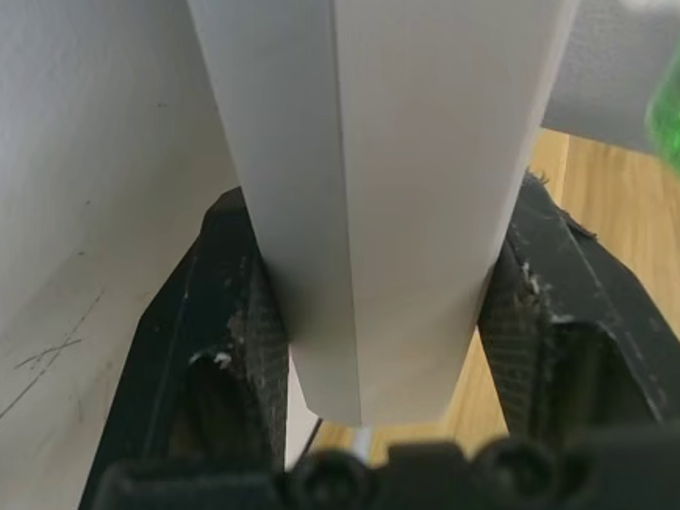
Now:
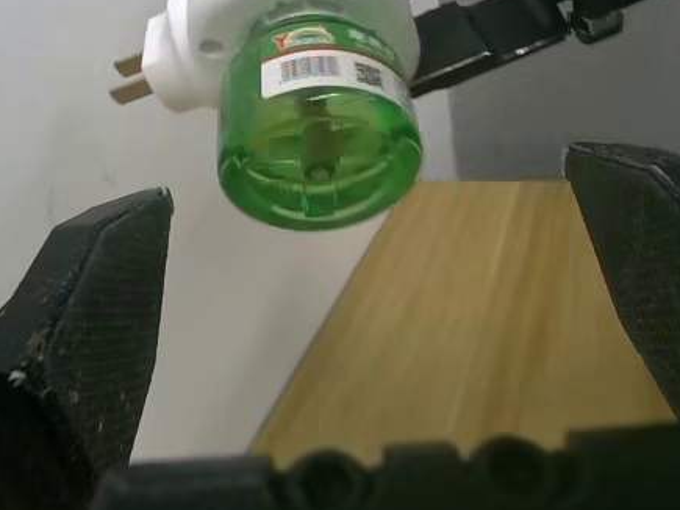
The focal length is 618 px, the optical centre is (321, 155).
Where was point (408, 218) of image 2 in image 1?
hidden
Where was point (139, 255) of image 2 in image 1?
on the gripper
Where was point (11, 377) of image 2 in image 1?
on the gripper
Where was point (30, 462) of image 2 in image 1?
on the gripper
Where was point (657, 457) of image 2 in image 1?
on the gripper
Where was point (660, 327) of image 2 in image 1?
on the gripper
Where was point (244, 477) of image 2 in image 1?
on the gripper
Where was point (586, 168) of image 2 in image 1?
on the gripper
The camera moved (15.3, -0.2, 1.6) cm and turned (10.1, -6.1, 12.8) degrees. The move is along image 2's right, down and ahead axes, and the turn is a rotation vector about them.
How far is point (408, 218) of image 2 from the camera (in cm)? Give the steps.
Same point in image 1: hidden, so can't triangulate
Depth by eye ≈ 58.1 cm
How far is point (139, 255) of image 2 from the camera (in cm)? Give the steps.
Same point in image 1: it moves with the camera, so can't triangulate
Depth by eye ≈ 8.8 cm
